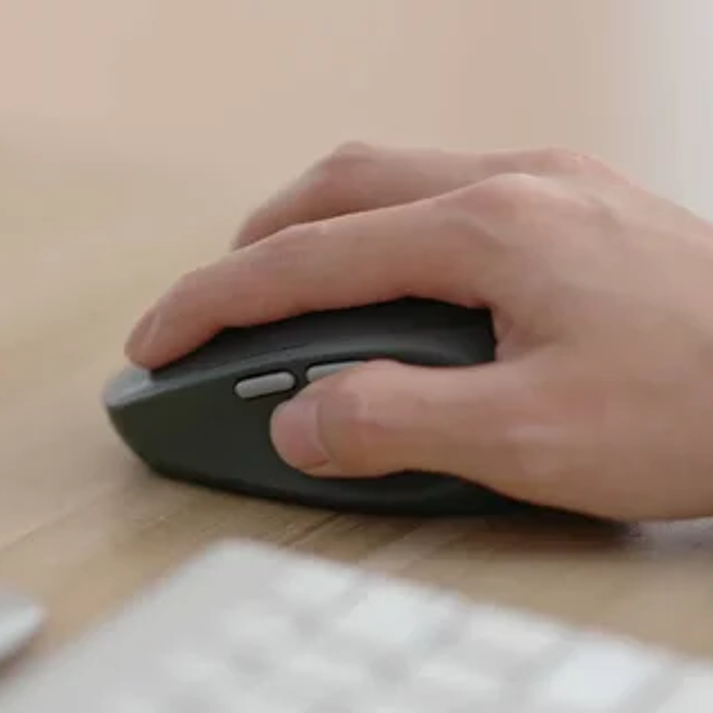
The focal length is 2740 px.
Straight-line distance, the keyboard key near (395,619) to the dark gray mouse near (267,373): 100 millimeters.
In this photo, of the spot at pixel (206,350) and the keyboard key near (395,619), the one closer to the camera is the keyboard key near (395,619).
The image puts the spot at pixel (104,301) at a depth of 702 millimeters.
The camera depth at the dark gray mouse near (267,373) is 583 millimeters.
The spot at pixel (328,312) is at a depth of 585 millimeters.
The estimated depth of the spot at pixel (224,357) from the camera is 592 millimeters.
